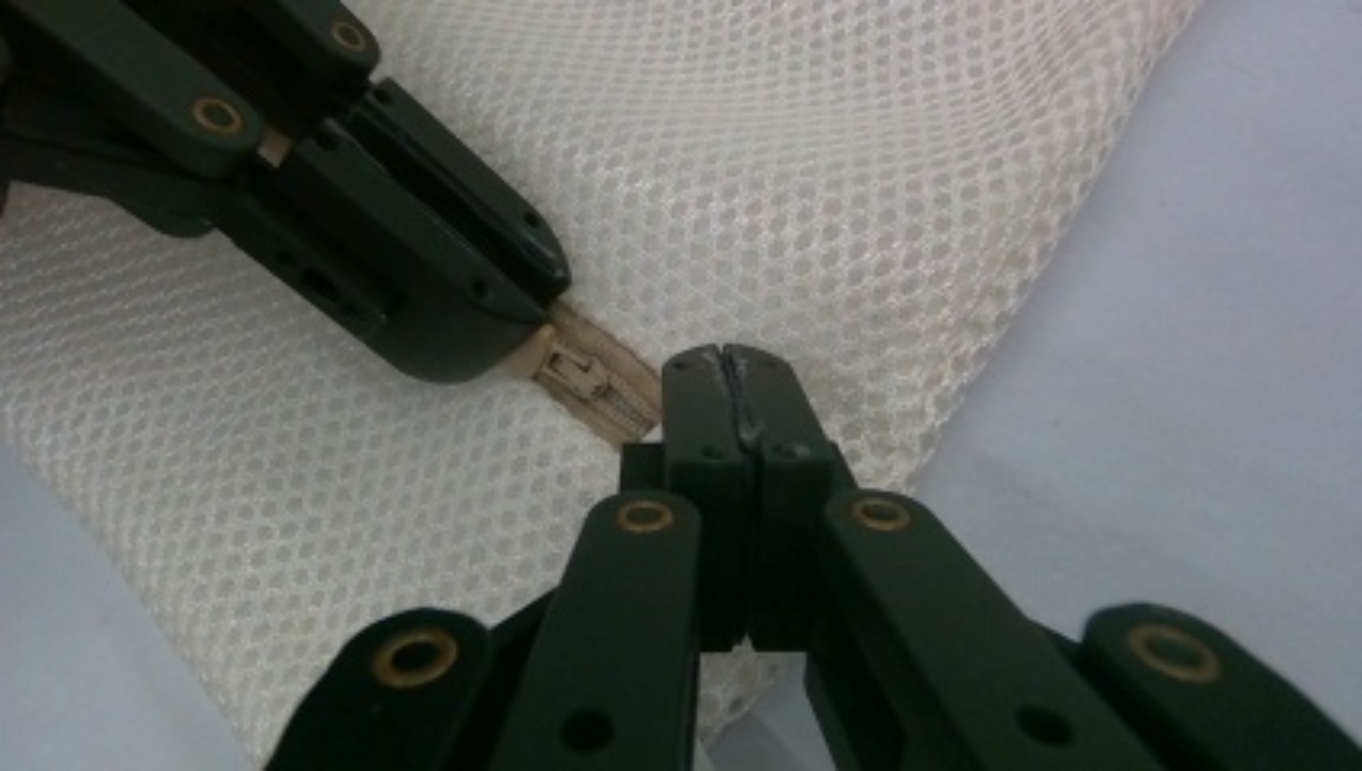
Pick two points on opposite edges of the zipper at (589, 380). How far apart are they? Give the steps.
Physical size ≈ 1.2 cm
Edges: (569, 409), (618, 341)
Size in pixels = √((618 - 569)² + (409 - 341)²) = 84 px
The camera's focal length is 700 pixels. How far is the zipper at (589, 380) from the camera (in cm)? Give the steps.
Depth = focal length · physical size / size in pixels = 700 · 1.2 / 84 = 10.0 cm
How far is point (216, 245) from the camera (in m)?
0.123
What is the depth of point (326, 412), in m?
0.110
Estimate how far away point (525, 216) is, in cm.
10.5
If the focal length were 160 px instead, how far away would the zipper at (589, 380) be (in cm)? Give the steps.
Depth = focal length · physical size / size in pixels = 160 · 1.2 / 84 = 2.3 cm
